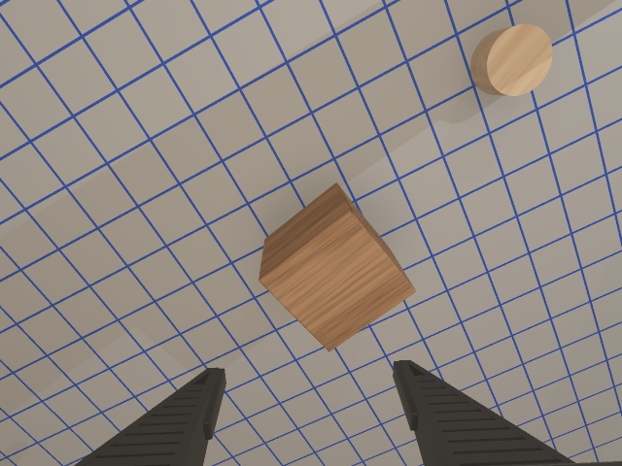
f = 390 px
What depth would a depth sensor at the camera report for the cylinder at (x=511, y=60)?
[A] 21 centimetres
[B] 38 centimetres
[A] 21 centimetres
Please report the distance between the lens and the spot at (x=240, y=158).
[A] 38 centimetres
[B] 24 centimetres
[B] 24 centimetres
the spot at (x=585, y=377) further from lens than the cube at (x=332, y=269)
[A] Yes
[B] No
[A] Yes
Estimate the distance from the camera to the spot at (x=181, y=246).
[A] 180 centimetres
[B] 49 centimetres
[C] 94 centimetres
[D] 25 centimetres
[D] 25 centimetres
